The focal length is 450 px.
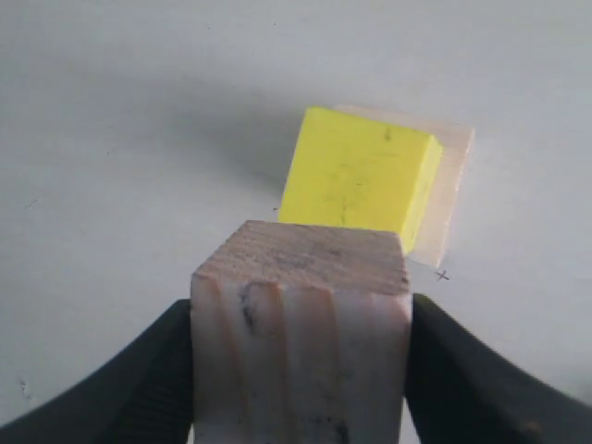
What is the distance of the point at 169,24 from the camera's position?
419 millimetres

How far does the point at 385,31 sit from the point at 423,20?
0.091 feet

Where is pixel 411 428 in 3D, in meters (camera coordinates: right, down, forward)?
(0.086, 0.167, 0.341)

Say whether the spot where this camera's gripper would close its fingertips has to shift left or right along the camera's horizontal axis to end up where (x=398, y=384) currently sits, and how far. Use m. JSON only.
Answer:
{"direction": "right", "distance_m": 0.022}

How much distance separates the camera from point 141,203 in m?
0.436

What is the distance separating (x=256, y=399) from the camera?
0.109m

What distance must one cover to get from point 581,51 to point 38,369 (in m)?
0.573

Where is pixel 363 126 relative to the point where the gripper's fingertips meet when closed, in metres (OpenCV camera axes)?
(0.030, -0.069, 0.089)

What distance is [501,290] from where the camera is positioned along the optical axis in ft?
1.033

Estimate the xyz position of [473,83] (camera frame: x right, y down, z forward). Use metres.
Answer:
(0.124, -0.084, 0.320)

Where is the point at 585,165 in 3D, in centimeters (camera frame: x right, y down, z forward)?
(18.6, -2.5, 29.5)

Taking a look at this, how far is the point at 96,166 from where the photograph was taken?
1.499ft

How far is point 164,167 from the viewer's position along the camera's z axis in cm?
42.5

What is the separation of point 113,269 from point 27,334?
14.5 cm

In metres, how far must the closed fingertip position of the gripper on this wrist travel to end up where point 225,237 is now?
0.288

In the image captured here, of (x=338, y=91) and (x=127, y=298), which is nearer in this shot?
(x=338, y=91)

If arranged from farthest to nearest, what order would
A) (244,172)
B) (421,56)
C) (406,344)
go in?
(244,172) → (421,56) → (406,344)

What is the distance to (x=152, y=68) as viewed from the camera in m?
0.428

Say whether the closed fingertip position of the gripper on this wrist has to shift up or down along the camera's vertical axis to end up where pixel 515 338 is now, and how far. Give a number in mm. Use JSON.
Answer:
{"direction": "down", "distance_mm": 57}

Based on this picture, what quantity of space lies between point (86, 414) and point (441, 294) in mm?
298

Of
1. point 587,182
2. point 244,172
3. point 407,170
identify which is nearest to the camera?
point 407,170

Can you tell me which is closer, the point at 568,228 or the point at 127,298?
the point at 568,228

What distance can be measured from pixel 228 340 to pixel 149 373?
0.025m

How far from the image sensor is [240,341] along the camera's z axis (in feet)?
0.347

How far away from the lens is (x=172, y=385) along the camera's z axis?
3.81 inches

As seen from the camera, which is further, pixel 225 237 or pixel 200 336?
pixel 225 237
